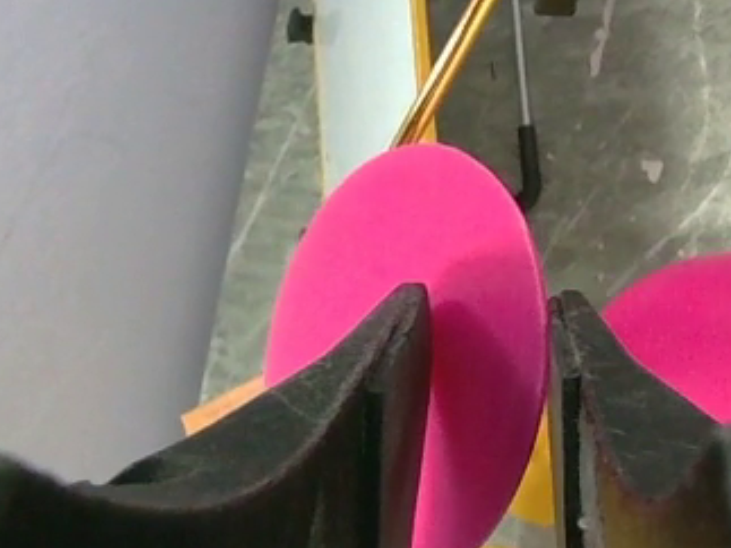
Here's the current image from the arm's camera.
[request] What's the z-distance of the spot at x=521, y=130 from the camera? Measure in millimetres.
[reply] 487mm
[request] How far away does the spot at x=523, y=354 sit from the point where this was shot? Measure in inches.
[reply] 5in
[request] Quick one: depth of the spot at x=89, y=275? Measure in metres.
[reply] 0.64m
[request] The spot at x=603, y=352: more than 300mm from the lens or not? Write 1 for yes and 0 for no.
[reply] 0
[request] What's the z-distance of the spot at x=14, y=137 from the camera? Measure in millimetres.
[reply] 592mm
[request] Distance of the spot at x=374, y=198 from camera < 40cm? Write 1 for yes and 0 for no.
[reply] 1
